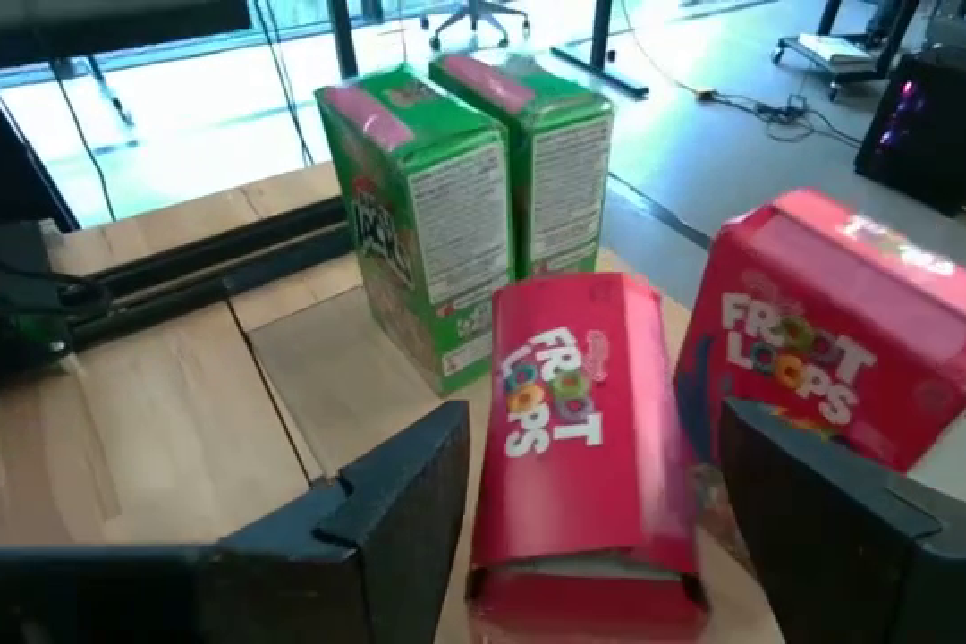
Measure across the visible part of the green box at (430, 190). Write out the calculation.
Physical size: about 13.3 cm
Edge pixels: (397, 66), (479, 376)
Size in pixels = sqrt((479 - 397)^2 + (376 - 66)^2) = 321 px
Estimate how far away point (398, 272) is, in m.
0.231
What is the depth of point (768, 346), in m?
0.164
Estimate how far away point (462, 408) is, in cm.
10.4
